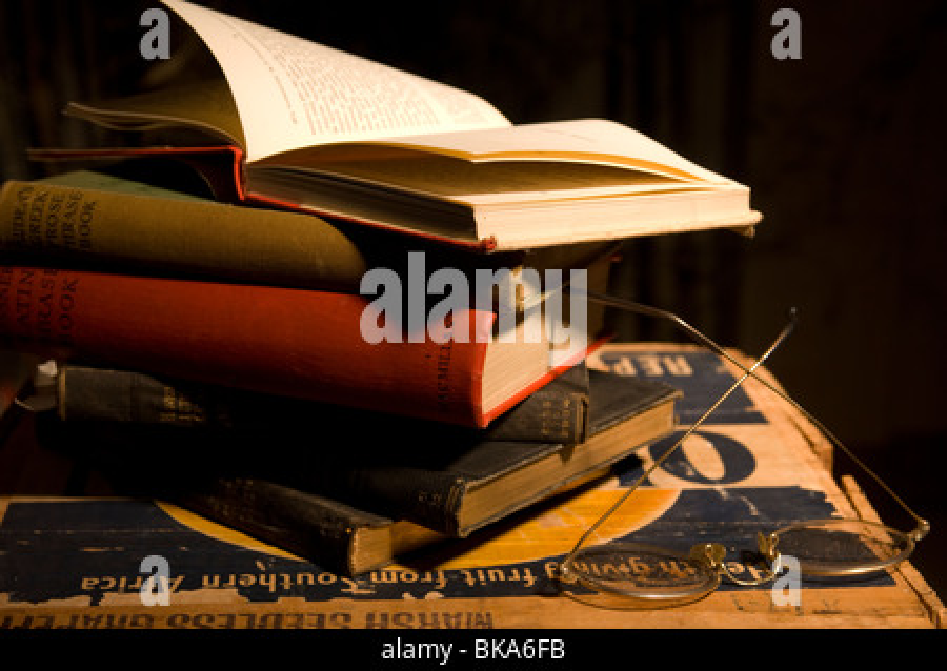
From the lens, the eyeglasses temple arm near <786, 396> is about 53.5 cm away.
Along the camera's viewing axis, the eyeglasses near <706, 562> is 51.5 cm out.
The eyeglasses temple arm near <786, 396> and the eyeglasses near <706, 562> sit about 6.6 cm from each other.
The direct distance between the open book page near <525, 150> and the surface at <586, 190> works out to 2.7 cm.
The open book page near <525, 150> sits 49.8 cm from the camera.
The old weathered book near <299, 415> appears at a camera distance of 53.9 cm.
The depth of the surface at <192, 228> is 53.4 cm.
